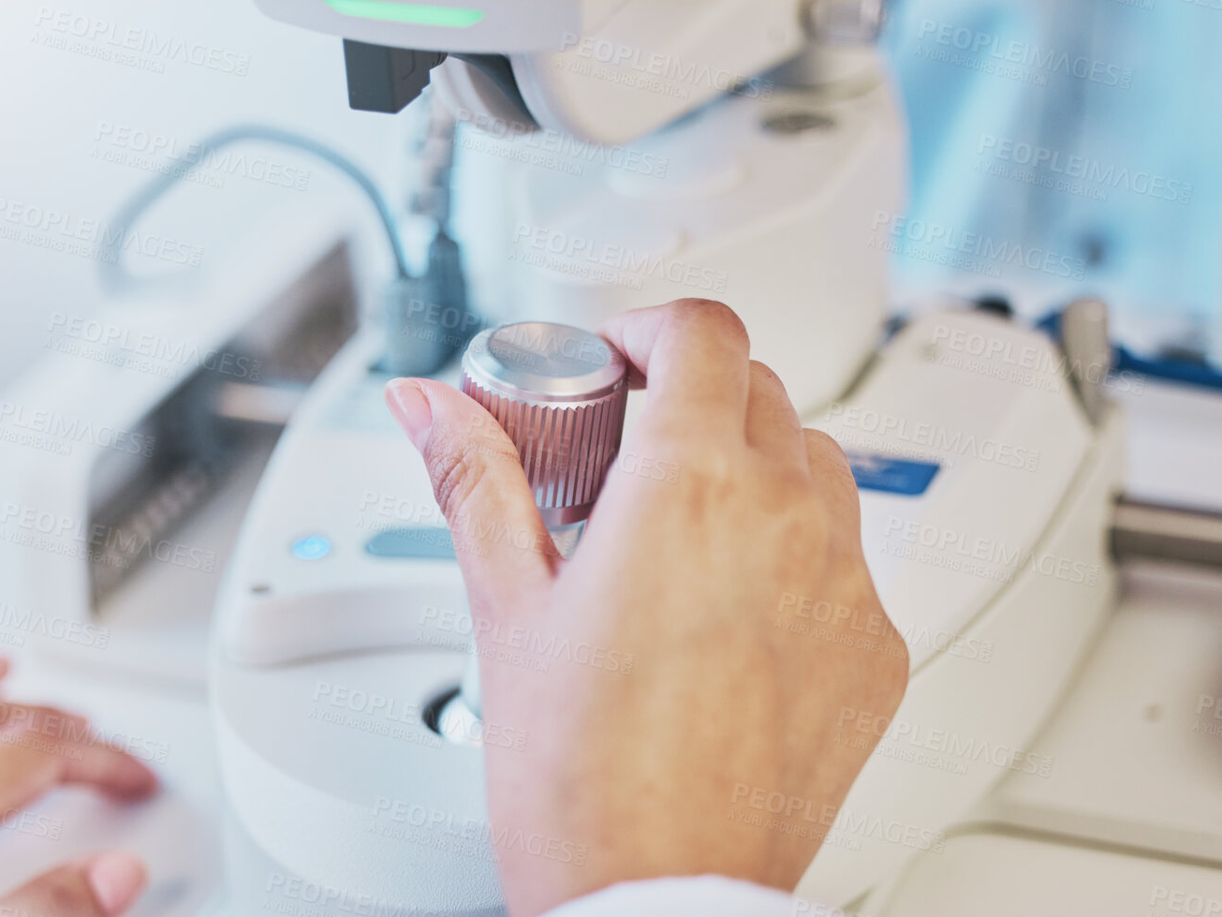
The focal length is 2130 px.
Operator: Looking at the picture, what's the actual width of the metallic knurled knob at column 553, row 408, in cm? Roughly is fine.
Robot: To grasp the metallic knurled knob at column 553, row 408, the gripper must open about 3 centimetres.
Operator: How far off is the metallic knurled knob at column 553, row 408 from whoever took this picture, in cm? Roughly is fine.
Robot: The depth of the metallic knurled knob at column 553, row 408 is 46 centimetres.
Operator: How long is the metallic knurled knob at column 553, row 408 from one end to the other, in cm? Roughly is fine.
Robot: Judging from the image, the metallic knurled knob at column 553, row 408 is about 4 centimetres long.
